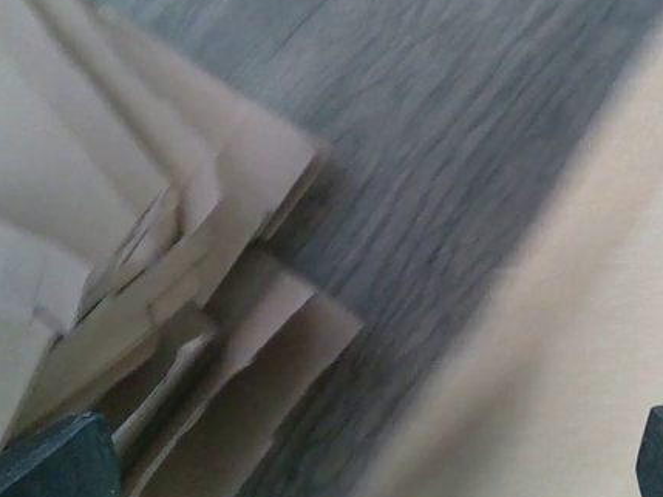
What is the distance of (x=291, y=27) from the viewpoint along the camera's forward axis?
0.34m

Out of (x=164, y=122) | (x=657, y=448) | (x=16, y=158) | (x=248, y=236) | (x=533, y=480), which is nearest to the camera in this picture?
(x=657, y=448)

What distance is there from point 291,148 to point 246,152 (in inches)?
1.11

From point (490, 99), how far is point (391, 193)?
0.07 meters

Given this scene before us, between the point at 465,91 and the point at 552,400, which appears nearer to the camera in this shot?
the point at 552,400

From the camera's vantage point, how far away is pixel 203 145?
29.7 centimetres

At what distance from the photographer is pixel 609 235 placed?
0.27m

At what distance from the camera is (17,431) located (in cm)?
27.8

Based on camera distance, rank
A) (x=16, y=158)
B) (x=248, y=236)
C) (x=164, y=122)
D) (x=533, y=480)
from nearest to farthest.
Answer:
(x=533, y=480) < (x=248, y=236) < (x=164, y=122) < (x=16, y=158)

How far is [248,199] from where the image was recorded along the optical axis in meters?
0.29

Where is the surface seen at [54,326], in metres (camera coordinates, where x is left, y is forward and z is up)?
(0.102, 0.232, -0.029)

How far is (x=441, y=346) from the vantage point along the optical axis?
0.912ft

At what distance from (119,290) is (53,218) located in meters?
0.08

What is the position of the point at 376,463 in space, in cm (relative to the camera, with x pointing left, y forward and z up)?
(-2.0, 27.1, -9.5)

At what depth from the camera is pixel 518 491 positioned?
255 mm

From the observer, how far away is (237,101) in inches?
12.81

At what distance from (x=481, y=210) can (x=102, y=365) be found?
0.19m

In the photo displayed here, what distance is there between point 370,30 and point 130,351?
20.8cm

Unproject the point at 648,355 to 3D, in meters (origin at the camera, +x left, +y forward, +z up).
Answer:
(-0.139, 0.257, -0.047)

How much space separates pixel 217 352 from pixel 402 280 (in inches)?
3.60

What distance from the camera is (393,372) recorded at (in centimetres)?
27.9

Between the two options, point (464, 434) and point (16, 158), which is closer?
point (464, 434)

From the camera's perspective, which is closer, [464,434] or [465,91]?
[464,434]
